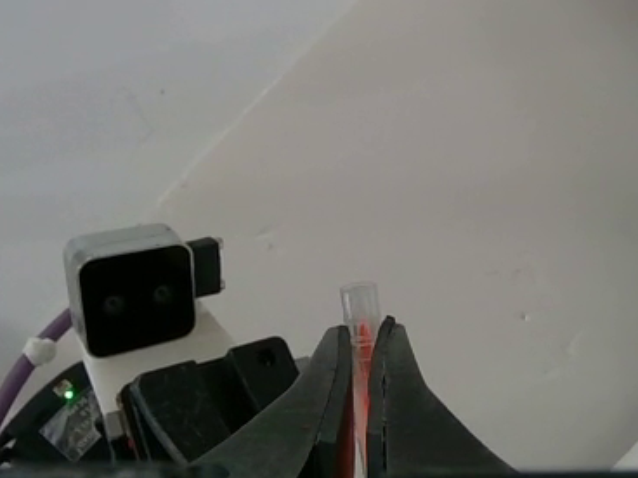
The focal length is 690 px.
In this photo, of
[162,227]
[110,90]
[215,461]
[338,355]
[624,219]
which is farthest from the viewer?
[110,90]

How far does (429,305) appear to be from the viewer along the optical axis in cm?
74.2

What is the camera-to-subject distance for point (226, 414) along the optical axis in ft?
0.767

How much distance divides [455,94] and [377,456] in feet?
2.328

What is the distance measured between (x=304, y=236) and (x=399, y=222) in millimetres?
105

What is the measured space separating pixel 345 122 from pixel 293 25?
0.124m

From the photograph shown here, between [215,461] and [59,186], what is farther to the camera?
[59,186]

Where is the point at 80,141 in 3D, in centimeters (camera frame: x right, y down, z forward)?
(-25.9, -10.7, 78.3)

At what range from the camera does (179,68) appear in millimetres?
777

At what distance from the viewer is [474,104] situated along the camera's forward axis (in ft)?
2.445

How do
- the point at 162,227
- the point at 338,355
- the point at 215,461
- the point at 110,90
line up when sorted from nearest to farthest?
the point at 215,461
the point at 338,355
the point at 162,227
the point at 110,90

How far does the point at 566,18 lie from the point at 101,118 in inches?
20.71

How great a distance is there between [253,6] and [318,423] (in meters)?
0.742

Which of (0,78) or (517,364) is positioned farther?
(0,78)

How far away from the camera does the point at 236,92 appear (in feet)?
2.537

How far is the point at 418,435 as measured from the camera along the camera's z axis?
83 mm

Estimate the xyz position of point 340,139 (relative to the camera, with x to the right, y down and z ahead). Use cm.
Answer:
(2.5, -10.9, 75.7)

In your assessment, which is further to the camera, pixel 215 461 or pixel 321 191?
pixel 321 191

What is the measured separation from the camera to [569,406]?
0.727 meters

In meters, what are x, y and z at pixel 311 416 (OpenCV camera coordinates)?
(-0.001, 0.024, 0.092)

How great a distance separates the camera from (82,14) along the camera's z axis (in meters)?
0.783

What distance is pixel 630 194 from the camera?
728 mm

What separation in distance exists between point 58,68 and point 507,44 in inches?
19.47
